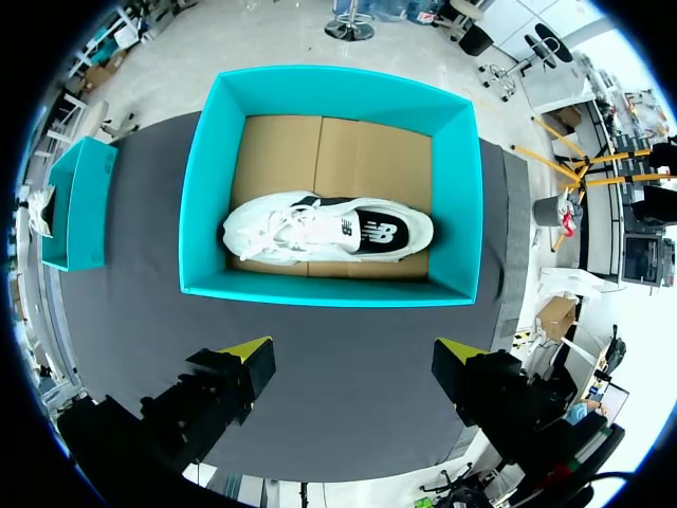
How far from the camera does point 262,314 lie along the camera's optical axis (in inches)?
13.94

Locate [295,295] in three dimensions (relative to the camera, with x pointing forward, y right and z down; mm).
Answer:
(233, -65, 38)

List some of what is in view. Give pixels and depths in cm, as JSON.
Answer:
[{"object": "box", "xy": [202, 202], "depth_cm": 23.4}]

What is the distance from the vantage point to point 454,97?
0.232 m

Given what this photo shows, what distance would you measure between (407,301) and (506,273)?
0.344 meters

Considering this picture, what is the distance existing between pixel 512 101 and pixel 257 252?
234.4 cm

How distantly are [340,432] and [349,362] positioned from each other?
0.209m

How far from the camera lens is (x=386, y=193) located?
36.4 centimetres

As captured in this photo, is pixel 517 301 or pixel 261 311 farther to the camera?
pixel 517 301

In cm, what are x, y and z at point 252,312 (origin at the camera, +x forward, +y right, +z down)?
(35.1, -18.0, 9.1)

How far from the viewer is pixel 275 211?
0.269m

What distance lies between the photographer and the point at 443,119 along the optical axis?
0.295 meters

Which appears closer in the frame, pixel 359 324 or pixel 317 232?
pixel 317 232

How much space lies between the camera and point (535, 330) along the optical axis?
145.2 cm

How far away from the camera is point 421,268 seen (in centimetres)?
38.2

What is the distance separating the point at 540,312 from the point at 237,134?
227.4 cm

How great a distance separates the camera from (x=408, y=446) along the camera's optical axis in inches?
17.41

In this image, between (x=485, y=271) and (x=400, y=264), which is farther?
(x=485, y=271)
